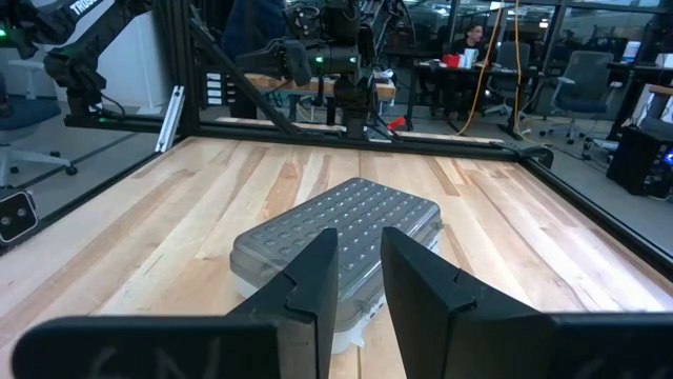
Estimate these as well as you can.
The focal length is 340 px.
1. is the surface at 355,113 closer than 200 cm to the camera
yes
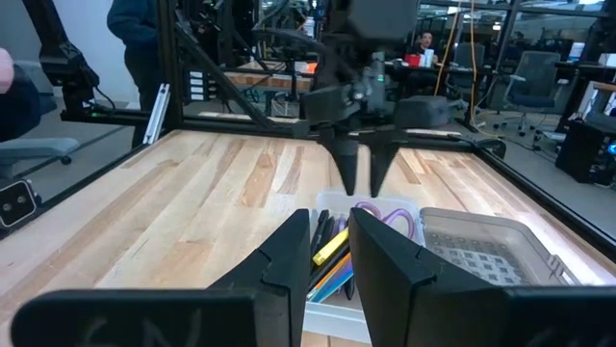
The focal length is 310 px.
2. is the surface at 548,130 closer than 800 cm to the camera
yes
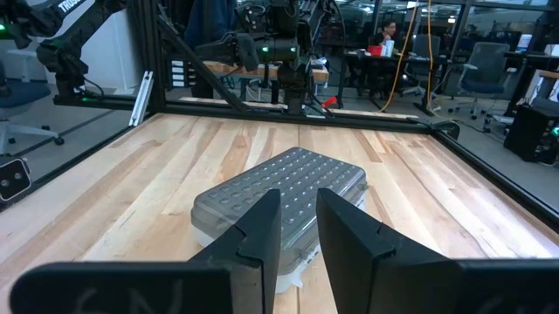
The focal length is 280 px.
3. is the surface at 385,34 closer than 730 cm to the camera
yes
